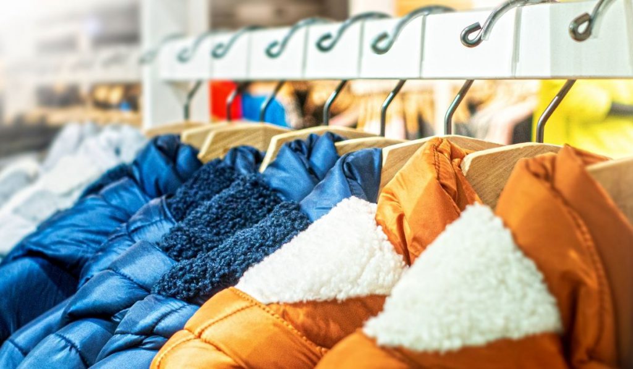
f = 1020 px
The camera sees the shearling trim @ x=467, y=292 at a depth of 34 inches.
